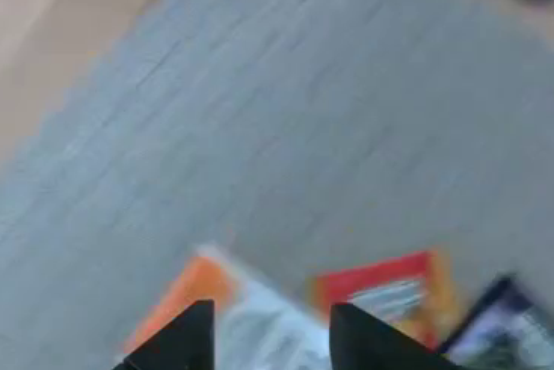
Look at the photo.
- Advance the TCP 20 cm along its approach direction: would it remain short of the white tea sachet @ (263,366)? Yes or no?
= no
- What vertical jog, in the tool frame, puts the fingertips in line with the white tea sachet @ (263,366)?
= down: 7.0 cm
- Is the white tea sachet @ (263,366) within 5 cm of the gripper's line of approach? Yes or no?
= no
